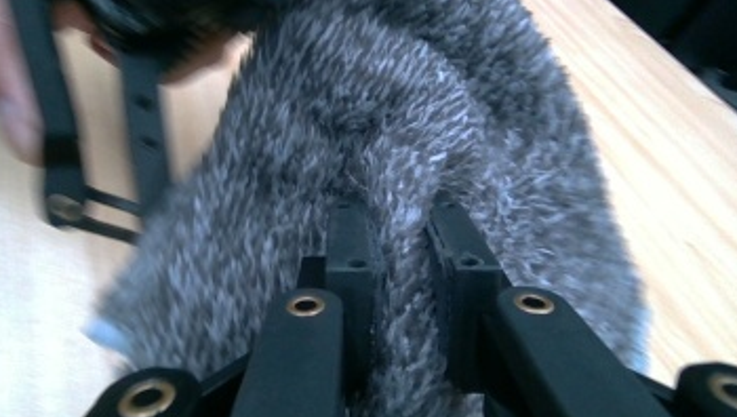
Let me know the depth of point column 702, row 60.
1539 millimetres
Which of these two is further from the camera: point column 693, row 243, point column 546, row 228?
Point column 693, row 243
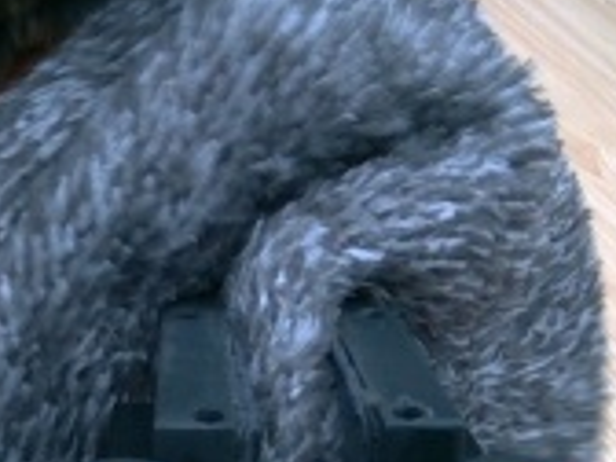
Let me know the depth of the fuzzy grey knitted cloth located at column 240, row 229.
91 millimetres
Which of these two is further from the camera: point column 592, row 126, point column 12, row 265?
Point column 592, row 126
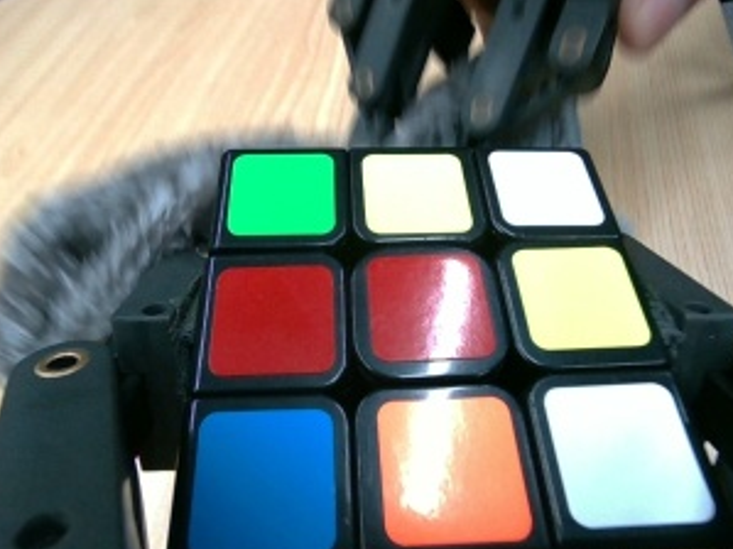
Let me know the depth of the scrambled puzzle cube located at column 432, row 346.
73 millimetres
Which of these two is further from the camera: point column 476, row 376, point column 641, row 234?
Point column 641, row 234
